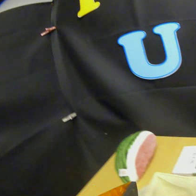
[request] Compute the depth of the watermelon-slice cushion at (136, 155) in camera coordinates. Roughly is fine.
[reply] 22 in
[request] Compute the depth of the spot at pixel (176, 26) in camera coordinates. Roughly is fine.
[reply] 24 in
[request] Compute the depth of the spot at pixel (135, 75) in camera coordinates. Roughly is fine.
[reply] 33 in
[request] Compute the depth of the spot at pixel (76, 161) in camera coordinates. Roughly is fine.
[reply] 43 in
